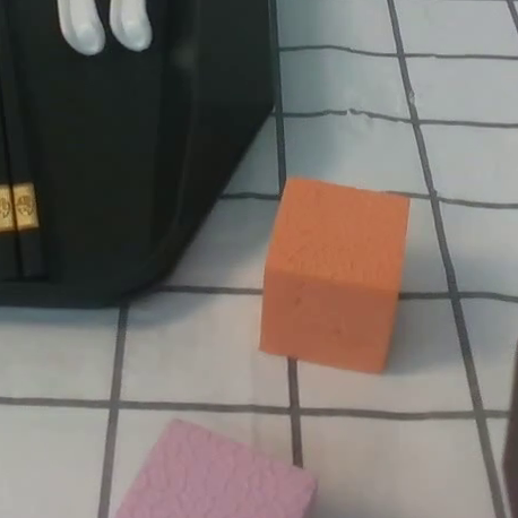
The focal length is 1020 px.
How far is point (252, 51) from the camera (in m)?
0.318
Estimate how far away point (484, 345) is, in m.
0.271
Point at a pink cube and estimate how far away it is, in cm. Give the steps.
Position in the image: (209, 493)
Edge pixels: (130, 485), (317, 485)
Size in the image = 317 - 130 = 187 px
Real size: about 3.8 cm
Depth = focal length * real size / size in the image = 1020 * 3.8 / 187 = 20.7 cm
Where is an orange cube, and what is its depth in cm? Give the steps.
Position in the image: (335, 272)
Edge pixels: (318, 364), (347, 186)
Size in the image = sqrt((347 - 318)^2 + (364 - 186)^2) = 180 px
Real size: about 4.6 cm
Depth = focal length * real size / size in the image = 1020 * 4.6 / 180 = 26.1 cm
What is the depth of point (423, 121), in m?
0.335
